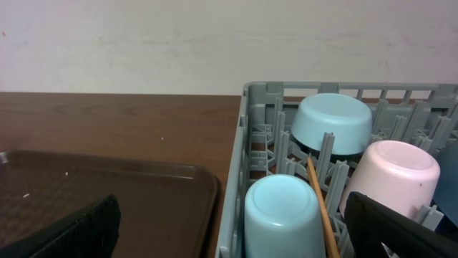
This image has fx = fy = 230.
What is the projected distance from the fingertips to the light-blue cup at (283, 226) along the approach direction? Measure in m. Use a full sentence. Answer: Counting only the direction the gripper points, the light-blue cup at (283, 226) is ahead of the jaw tips by 0.044 m.
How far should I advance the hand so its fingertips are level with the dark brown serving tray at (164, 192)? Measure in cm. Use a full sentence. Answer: Along the gripper's pointing direction, the dark brown serving tray at (164, 192) lies ahead of the fingertips by 18.5 cm.
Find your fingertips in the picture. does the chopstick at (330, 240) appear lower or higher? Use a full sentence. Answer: The chopstick at (330, 240) is lower in the picture.
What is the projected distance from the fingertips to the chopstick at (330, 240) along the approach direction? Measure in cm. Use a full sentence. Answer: Counting only the direction the gripper points, the chopstick at (330, 240) is ahead of the jaw tips by 9.2 cm.
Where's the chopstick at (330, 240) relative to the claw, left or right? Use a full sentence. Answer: With the gripper as reference, the chopstick at (330, 240) sits to the right.
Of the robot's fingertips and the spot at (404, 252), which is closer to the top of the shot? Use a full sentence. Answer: The robot's fingertips are nearer the top of the shot than the spot at (404, 252).
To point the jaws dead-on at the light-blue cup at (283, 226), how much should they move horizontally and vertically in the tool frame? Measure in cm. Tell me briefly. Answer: You'd move 3.8 cm right and 5.5 cm down.
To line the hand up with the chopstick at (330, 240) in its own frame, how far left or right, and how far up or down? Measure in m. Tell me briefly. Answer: Move 0.103 m right and 0.127 m down.
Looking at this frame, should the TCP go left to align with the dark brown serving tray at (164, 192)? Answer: Yes
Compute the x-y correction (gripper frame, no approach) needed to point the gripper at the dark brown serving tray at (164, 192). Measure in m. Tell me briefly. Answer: Go 0.088 m left and 0.145 m down.
